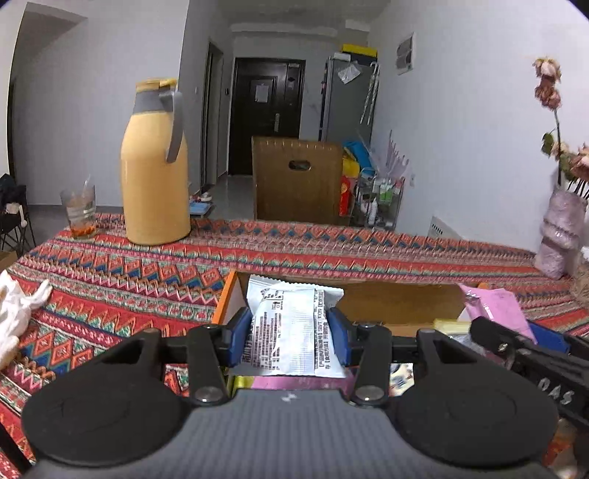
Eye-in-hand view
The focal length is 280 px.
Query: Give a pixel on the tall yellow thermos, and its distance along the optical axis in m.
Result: (155, 166), 0.423 m
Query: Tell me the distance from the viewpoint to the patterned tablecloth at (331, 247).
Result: 0.539 m.
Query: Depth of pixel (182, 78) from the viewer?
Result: 2.191 m.
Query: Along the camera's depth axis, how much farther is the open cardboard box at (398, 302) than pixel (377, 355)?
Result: 0.234 m.
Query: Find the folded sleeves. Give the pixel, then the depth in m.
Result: I can't spot any folded sleeves.
